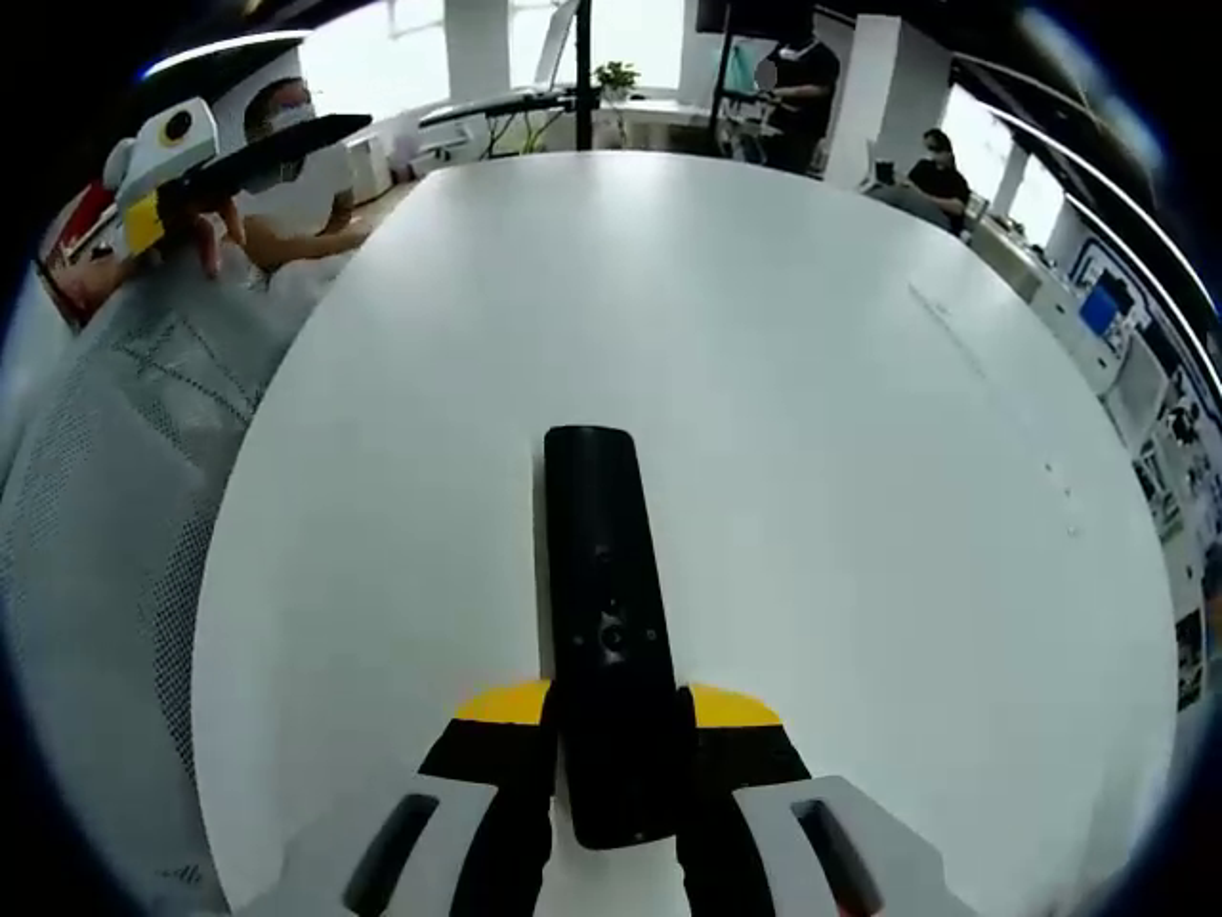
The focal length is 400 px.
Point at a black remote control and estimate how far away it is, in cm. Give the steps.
Location: (608, 616)
Edges: (555, 640), (665, 631)
Apparent span = √((665 − 555)² + (640 − 631)²) = 110 px
Actual span ≈ 3.3 cm
Distance from the camera = focal length × actual span / apparent span = 400 × 3.3 / 110 = 12.0 cm
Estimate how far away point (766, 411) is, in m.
0.192
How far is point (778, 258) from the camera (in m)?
0.292
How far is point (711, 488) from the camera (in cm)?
16.7
